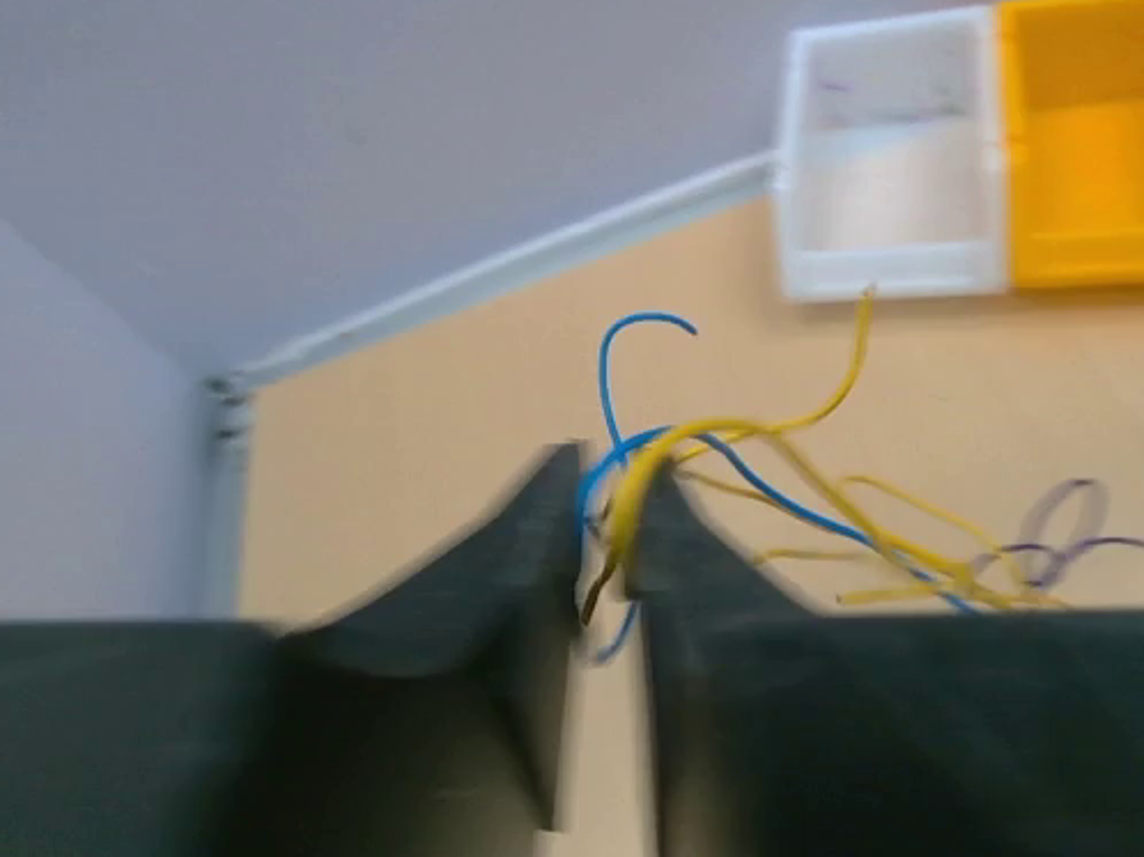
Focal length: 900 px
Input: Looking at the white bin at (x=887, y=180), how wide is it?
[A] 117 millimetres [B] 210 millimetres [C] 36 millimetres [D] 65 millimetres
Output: [A] 117 millimetres
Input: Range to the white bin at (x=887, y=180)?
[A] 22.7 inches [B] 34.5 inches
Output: [A] 22.7 inches
